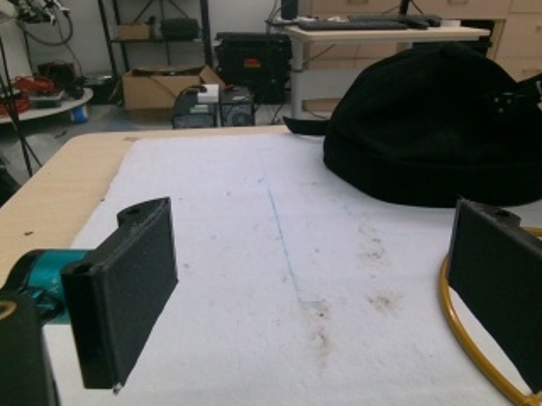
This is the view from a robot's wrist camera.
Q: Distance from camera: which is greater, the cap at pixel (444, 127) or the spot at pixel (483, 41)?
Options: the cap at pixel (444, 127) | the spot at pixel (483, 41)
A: the spot at pixel (483, 41)
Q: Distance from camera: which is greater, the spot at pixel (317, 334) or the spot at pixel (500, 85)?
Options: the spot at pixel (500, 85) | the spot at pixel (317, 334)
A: the spot at pixel (500, 85)
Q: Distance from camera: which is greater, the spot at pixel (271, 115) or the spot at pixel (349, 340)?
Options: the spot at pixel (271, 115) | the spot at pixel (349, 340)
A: the spot at pixel (271, 115)
